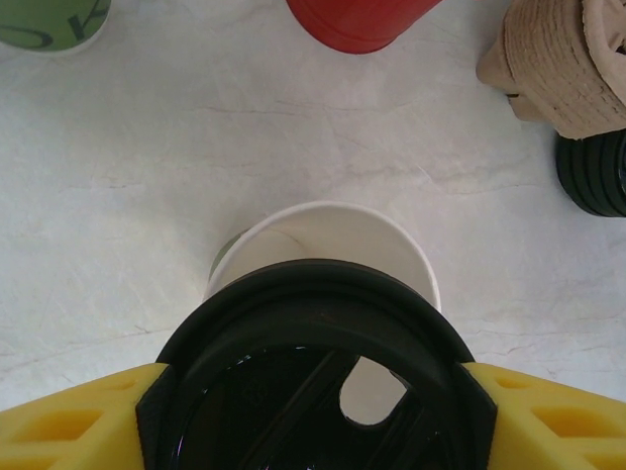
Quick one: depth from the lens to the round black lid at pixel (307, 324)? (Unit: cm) 7.9 cm.
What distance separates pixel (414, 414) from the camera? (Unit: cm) 8.9 cm.
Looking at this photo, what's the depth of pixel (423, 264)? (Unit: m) 0.145 m.
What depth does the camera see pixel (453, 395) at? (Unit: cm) 8.2 cm.
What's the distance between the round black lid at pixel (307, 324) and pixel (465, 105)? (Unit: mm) 254 mm.
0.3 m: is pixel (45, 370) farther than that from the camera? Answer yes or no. No.
